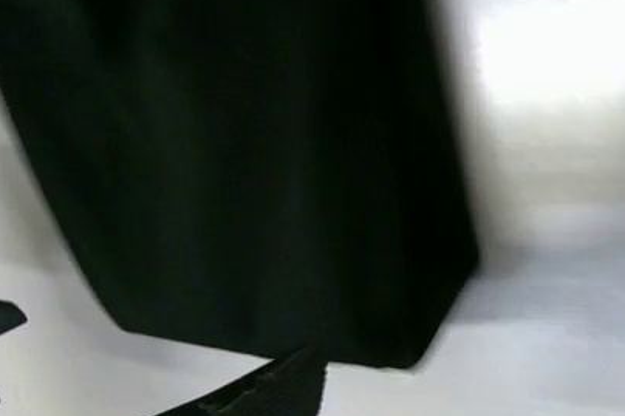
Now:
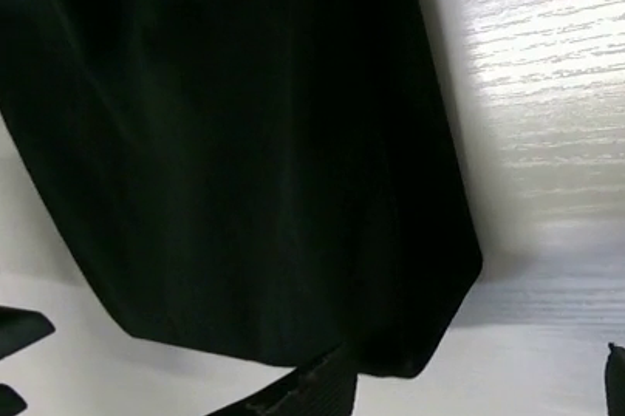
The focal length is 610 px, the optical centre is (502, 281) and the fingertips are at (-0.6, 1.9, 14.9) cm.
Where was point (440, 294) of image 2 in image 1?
[436, 289]
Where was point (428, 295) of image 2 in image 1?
[428, 289]
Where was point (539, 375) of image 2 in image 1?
[535, 369]
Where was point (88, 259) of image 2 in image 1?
[85, 251]
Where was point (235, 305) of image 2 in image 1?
[234, 299]
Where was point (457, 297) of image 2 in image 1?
[452, 292]
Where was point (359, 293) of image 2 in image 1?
[362, 287]
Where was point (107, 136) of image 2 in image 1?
[111, 132]
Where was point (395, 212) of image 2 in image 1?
[401, 208]
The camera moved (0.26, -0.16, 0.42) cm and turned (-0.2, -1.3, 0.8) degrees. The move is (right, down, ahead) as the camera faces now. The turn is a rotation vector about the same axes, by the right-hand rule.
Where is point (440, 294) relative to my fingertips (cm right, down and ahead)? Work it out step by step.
Same point in image 1: (436, 289)
Lens distortion: small
With the camera's turn undone = (436, 289) rotated by (0.2, 1.3, -0.8) degrees = (450, 288)
Parallax in x = 450 - 440 = 10 px
Pixels from centre = 450 - 502 = -52 px
Depth = (focal length · move right - pixels from centre · move ahead) / parallax = (610 · 0.26 - (-52) · 0.42) / 10 = (158.6 - (-21.84)) / 10 = 180.44 / 10 = 18.0 cm
Right of the camera = (x - centre x) · depth / focal length = (440 - 502) · 18.0 / 610 = -1.8 cm
Down from the camera = (y - centre y) · depth / focal length = (294 - 281) · 18.0 / 610 = 0.4 cm
Offset = (right, down, depth) - fingertips = (-1.8, 0.4, 18.0) - (-0.6, 1.9, 14.9) = (-1.2, -1.5, 3.1) cm
Between the fingers? no
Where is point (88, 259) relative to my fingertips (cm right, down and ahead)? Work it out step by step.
Same point in image 1: (85, 251)
Lens distortion: too large to triangulate
Estimated depth ≈ 27.6 cm
Right of the camera ≈ -19.0 cm
Down from the camera ≈ -1.0 cm
Offset = (right, down, depth) - fingertips = (-19.0, -1.0, 27.6) - (-0.6, 1.9, 14.9) = (-18.4, -2.9, 12.7) cm
Between the fingers? no
